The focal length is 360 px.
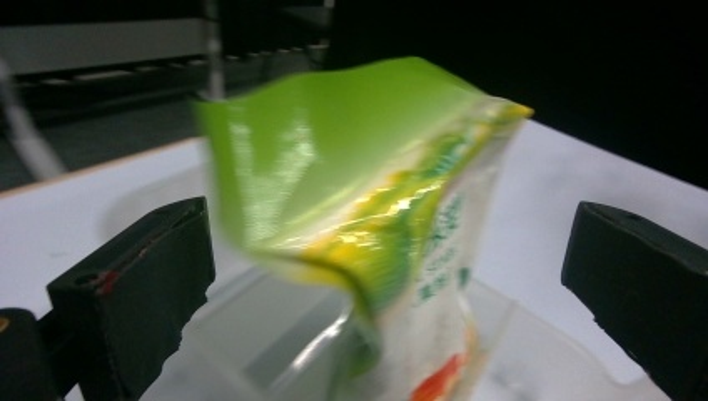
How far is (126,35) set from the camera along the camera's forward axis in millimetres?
1431

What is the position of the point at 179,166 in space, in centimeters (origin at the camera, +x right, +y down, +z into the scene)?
(-16.8, -3.3, 34.7)

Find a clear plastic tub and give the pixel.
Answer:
[276,343]

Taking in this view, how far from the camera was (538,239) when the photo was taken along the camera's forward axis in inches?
13.68

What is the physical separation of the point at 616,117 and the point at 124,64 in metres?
1.735

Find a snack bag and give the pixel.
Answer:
(368, 192)

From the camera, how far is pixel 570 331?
0.267 metres

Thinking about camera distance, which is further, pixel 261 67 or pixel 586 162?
pixel 261 67

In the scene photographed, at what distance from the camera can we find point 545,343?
25.5 cm

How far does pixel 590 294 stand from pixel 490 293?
0.700 ft

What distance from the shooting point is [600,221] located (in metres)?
0.080

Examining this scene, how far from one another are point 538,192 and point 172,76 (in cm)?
215.6

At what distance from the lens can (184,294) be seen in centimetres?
7.4

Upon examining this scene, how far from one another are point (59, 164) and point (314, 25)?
1166 mm

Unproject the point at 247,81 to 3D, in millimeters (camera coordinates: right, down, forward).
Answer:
(-636, -717, 2162)

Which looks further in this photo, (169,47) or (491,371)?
(169,47)

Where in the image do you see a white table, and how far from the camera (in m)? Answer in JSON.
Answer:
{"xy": [568, 176], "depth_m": 0.460}

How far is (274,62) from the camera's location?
2462 millimetres

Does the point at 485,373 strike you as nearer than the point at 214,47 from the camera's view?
Yes

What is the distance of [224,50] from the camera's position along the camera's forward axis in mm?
2286
